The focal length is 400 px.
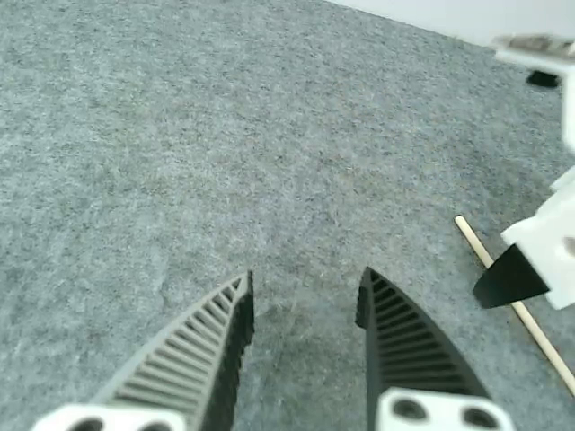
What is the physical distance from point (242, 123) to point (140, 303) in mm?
139

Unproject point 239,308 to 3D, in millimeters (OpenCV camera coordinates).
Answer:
(-13, 25, 111)

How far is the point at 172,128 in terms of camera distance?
0.837 ft

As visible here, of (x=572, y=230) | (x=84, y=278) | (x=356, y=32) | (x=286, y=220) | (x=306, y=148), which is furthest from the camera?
(x=356, y=32)

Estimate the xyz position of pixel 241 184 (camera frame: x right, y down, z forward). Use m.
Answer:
(-0.027, -0.019, 0.243)

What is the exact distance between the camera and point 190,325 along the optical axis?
10.2 cm

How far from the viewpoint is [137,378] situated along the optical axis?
0.083 metres

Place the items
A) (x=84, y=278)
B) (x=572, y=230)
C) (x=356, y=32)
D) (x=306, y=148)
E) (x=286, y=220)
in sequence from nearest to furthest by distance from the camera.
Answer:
(x=572, y=230), (x=84, y=278), (x=286, y=220), (x=306, y=148), (x=356, y=32)

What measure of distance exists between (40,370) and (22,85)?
0.570ft

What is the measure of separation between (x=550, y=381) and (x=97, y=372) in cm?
22.7

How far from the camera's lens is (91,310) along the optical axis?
0.595 feet

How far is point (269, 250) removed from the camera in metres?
0.220

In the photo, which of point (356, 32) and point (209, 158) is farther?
point (356, 32)

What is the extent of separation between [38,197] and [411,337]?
19.0cm

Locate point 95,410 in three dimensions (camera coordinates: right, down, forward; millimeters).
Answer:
(-34, 34, 72)

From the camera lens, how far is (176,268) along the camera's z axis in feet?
0.661

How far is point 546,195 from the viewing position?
308 millimetres

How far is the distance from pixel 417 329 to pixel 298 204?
0.147 m

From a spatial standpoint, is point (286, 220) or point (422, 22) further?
point (422, 22)

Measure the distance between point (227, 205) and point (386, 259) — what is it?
0.098 m

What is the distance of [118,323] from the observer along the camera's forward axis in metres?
0.181

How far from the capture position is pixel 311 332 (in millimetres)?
200

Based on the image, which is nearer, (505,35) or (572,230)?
(572,230)
